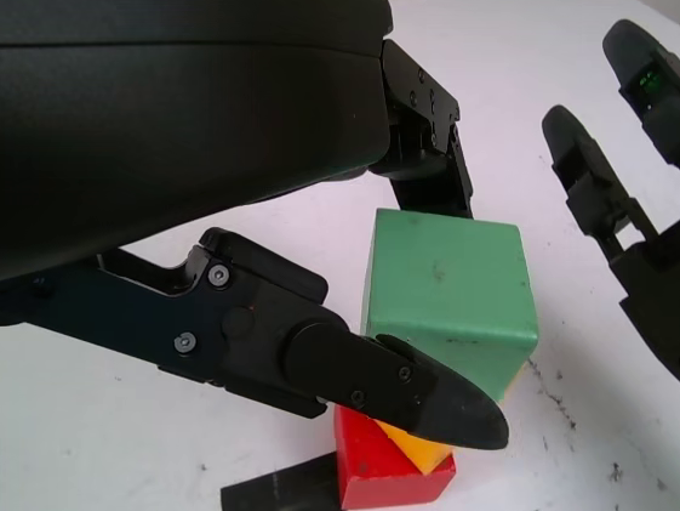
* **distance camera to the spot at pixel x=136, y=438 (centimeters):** 24.3
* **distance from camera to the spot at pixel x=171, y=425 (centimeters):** 24.9
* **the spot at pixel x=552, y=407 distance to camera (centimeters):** 28.1
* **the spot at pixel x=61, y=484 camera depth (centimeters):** 22.7
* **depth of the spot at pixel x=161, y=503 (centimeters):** 22.7
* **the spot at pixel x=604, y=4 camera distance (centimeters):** 68.6
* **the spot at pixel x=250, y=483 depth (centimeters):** 23.6
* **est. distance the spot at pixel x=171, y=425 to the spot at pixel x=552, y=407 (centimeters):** 21.8
